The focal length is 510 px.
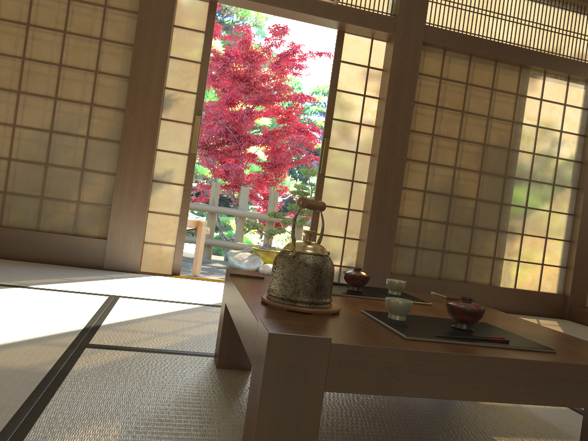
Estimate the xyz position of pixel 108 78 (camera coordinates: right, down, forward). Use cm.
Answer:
(-142, -108, 388)

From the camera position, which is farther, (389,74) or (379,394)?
(389,74)

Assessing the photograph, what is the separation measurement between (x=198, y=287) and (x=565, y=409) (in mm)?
2402

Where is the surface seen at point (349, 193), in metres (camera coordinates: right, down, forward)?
(0.48, -0.23, 4.43)

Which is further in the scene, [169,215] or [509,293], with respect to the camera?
[509,293]

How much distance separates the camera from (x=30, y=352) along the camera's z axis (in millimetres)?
1733

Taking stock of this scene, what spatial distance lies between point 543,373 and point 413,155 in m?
3.46

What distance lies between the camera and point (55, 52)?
3.80 metres

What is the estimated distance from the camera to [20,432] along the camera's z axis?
3.85ft

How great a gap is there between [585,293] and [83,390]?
4669mm

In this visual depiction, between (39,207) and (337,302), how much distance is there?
3.05 metres

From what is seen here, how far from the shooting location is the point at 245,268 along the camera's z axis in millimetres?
5792

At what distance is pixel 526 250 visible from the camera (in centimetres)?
470

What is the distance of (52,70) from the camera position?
3.80 meters

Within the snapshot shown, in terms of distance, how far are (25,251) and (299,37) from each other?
820 cm

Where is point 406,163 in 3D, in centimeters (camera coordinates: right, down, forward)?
(97, -50, 442)

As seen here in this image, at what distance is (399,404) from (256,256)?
4346 millimetres

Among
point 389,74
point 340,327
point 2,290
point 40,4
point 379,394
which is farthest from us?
point 389,74

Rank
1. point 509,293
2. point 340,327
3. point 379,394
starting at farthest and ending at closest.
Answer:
point 509,293 → point 340,327 → point 379,394

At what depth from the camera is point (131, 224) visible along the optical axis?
3.86 metres

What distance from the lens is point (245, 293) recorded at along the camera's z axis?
148cm

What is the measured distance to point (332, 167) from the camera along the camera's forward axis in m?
4.39
